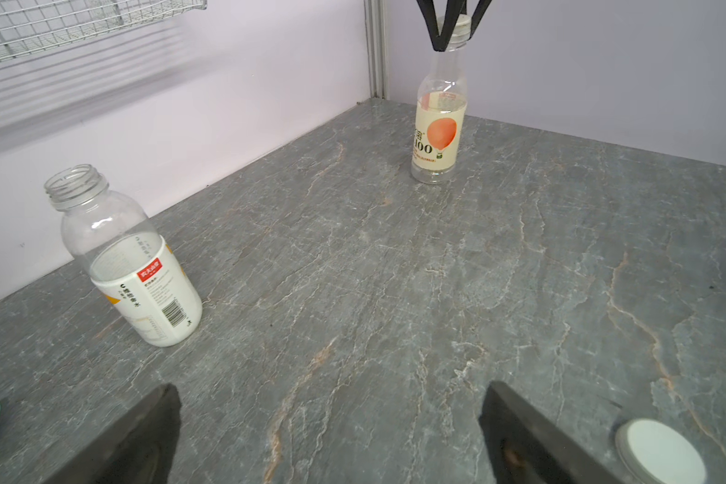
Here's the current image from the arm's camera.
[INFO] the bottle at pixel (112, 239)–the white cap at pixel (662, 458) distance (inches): 16.4
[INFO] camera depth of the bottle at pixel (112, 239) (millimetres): 257
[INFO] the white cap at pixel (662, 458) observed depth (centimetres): 19.9
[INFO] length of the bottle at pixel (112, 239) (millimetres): 181
